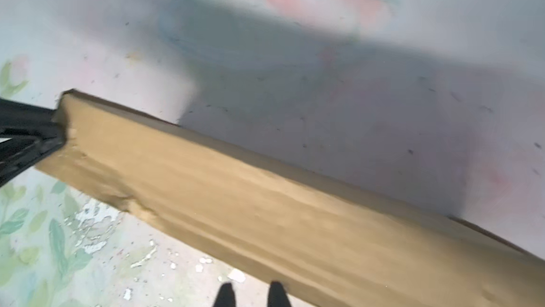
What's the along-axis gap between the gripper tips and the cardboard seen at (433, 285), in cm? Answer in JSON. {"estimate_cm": 2.8}
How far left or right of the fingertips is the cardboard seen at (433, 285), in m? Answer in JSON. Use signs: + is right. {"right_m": 0.079}
